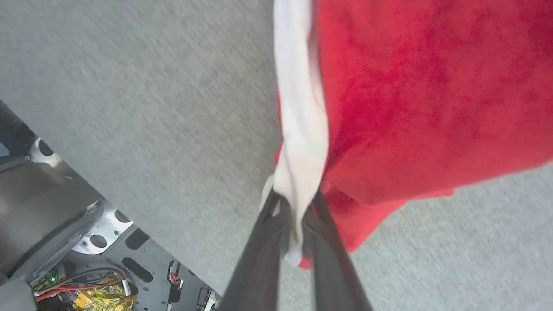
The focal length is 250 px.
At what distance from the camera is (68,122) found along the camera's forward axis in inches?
4.97

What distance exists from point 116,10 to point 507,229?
0.676 ft

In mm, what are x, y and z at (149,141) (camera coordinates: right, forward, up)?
(-61, 124, 7)

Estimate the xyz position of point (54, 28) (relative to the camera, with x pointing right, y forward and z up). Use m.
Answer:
(-0.098, 0.112, 0.056)

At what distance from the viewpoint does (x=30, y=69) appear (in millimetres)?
120

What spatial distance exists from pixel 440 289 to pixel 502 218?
5.0cm

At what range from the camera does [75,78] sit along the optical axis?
119mm

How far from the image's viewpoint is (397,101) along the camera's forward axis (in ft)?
0.34

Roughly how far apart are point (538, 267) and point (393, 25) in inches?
5.83

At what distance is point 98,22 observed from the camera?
10.8cm

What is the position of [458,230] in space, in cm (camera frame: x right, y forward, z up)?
(9.1, 12.2, -3.7)

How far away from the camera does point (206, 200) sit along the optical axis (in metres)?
0.13

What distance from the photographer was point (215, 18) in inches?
4.03

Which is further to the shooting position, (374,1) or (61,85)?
(61,85)

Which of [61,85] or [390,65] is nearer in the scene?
[390,65]

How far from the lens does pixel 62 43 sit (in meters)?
0.11

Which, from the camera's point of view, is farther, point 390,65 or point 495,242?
point 495,242

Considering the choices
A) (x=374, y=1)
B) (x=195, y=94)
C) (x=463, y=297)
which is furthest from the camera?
(x=463, y=297)

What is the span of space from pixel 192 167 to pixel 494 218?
0.15m

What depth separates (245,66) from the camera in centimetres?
10.7

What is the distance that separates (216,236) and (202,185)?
0.104ft

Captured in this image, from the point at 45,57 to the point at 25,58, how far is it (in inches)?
0.45

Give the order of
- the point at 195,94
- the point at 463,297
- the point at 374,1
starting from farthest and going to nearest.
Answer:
the point at 463,297 → the point at 195,94 → the point at 374,1
